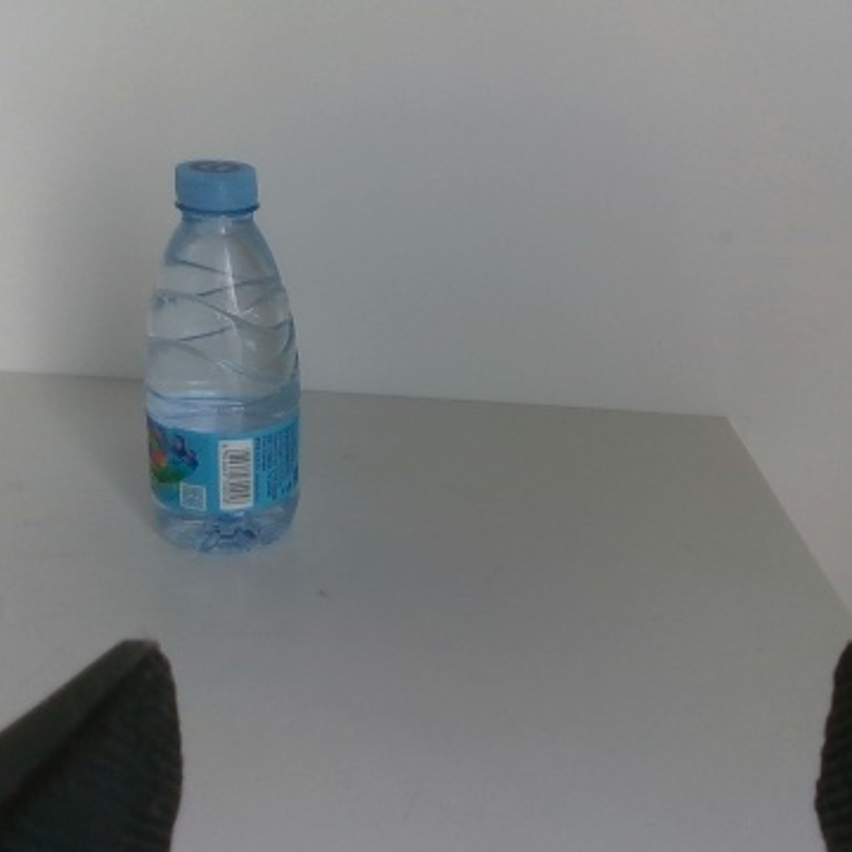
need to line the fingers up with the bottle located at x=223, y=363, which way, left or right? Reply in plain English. The bottle located at x=223, y=363 is positioned to the gripper's left.
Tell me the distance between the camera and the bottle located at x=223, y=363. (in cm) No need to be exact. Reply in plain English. In this image, the depth of the bottle located at x=223, y=363 is roughly 46cm.
